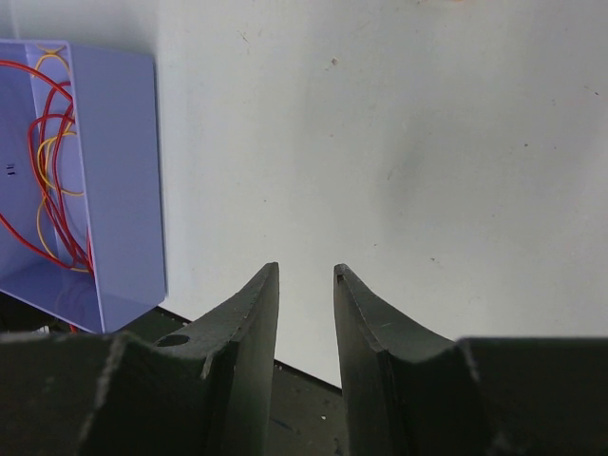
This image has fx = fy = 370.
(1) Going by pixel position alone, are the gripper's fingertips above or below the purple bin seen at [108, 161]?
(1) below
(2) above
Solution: 1
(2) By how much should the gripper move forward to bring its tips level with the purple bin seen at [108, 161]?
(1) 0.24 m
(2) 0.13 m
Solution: 2
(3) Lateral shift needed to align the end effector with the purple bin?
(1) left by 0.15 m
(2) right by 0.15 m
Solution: 1
